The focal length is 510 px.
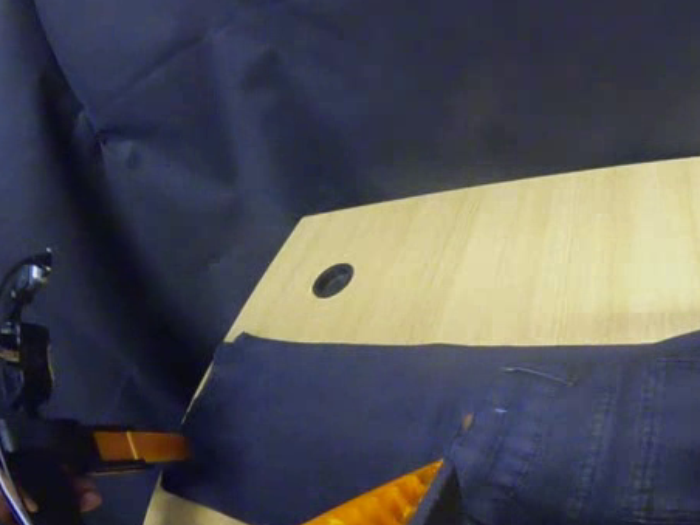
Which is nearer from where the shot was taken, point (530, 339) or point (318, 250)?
point (530, 339)

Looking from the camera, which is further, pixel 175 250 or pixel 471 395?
pixel 175 250

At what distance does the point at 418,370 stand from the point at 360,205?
411 millimetres

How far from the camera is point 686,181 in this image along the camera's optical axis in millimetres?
402

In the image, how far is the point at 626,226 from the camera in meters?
0.406

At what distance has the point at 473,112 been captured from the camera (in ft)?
1.703

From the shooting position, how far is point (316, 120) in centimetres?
63.4

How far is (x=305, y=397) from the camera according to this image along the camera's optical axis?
42.1 cm

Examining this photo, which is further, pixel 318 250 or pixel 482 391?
pixel 318 250

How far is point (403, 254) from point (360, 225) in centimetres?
12.8

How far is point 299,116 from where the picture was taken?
2.112ft

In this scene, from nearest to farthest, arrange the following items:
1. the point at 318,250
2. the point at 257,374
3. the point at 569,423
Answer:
the point at 569,423 < the point at 257,374 < the point at 318,250

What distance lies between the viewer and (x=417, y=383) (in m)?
0.368

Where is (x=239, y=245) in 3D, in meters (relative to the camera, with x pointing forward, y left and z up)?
(1.013, 0.233, 0.038)

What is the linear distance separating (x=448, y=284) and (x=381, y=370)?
0.131 metres

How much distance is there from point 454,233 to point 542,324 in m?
0.195

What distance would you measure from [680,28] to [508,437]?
0.409 meters

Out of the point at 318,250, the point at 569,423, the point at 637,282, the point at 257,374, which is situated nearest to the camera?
the point at 569,423

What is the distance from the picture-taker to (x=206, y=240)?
1.012 meters

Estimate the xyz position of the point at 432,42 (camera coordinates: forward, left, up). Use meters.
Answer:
(0.469, -0.066, 0.256)

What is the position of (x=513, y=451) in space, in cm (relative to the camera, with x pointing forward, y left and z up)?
(25.9, -8.6, -12.5)

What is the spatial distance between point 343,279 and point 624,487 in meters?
0.426

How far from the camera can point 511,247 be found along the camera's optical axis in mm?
470
